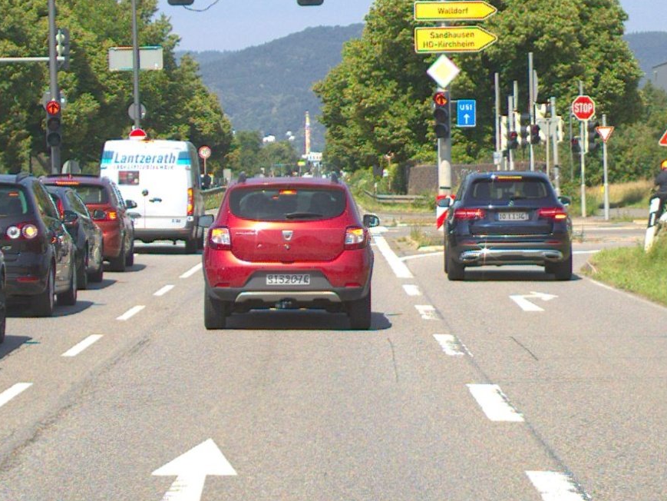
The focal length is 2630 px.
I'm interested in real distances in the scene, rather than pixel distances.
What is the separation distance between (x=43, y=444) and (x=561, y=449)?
2996 millimetres

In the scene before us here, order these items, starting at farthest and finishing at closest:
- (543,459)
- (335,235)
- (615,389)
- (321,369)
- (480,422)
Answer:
(335,235), (321,369), (615,389), (480,422), (543,459)

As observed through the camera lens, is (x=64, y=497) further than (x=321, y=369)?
No

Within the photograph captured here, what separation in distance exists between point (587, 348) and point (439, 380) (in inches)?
161

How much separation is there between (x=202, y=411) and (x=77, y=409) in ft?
2.88

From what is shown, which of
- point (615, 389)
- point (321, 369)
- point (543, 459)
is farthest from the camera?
point (321, 369)

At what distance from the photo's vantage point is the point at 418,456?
14661mm

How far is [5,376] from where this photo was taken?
20.3 meters

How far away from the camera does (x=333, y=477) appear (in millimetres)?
13534

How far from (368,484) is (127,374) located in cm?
762

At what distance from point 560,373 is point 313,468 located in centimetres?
693

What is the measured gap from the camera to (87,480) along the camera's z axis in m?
13.5

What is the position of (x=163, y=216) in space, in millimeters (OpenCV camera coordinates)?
(-3389, -680, 52429)

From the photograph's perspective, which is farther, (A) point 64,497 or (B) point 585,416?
(B) point 585,416

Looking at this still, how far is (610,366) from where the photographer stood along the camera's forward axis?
21363 mm

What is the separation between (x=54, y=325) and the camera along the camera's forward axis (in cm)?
2686

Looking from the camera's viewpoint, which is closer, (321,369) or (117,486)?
(117,486)

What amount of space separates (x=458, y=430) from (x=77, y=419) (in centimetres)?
251

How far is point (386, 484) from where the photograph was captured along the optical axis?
43.3 ft

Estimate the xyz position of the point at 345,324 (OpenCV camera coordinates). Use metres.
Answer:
(0.12, 0.76, 27.07)

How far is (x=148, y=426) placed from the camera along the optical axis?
53.8 feet

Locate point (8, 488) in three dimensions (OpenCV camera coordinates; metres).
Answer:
(-1.63, 1.18, 13.14)

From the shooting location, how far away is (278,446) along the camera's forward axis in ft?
49.7
